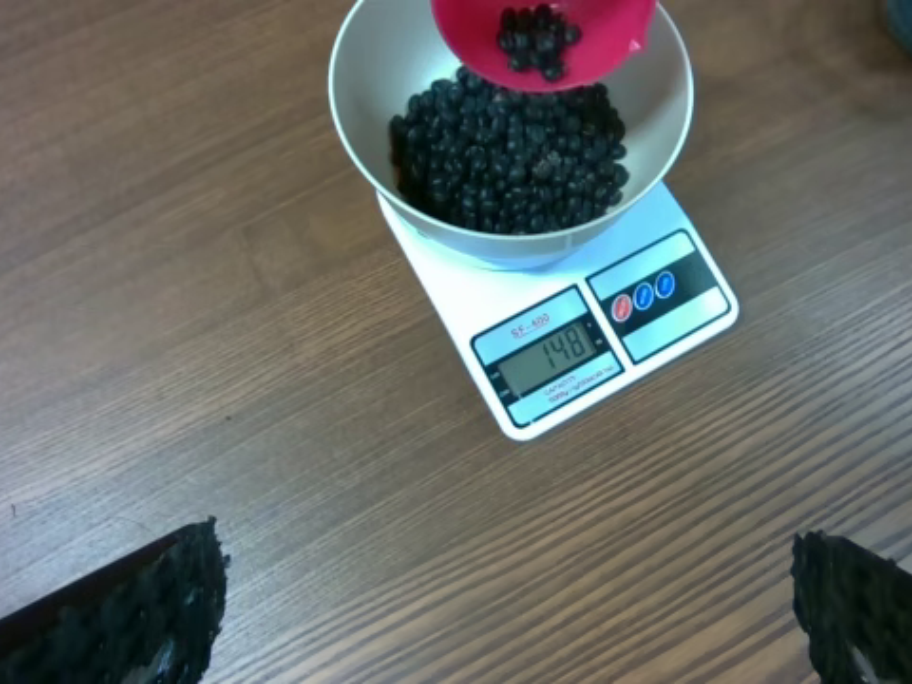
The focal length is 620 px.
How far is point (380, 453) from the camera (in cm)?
33.1
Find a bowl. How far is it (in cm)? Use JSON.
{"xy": [394, 56], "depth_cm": 31.7}
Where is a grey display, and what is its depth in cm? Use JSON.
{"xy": [563, 350], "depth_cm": 33.3}
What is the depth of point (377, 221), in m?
0.368
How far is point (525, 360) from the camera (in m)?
0.330
